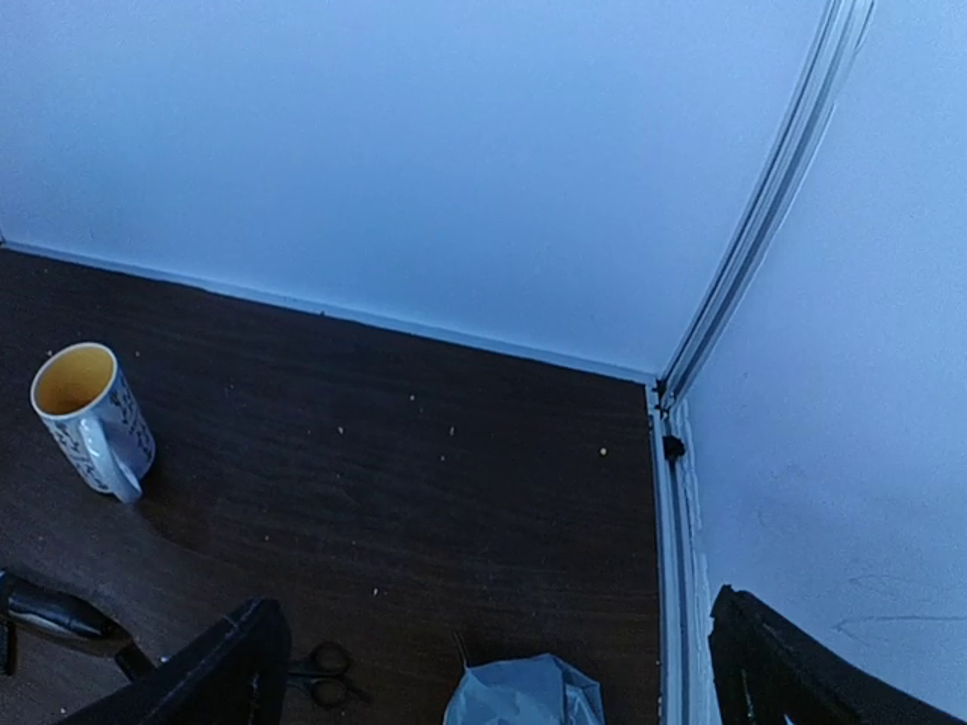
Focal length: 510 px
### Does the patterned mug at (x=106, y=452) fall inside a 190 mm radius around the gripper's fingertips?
No

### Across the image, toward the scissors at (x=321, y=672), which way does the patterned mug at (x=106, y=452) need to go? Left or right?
Right

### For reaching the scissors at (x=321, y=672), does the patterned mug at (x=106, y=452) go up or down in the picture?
Down

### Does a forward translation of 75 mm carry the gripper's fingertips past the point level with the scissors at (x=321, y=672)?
No

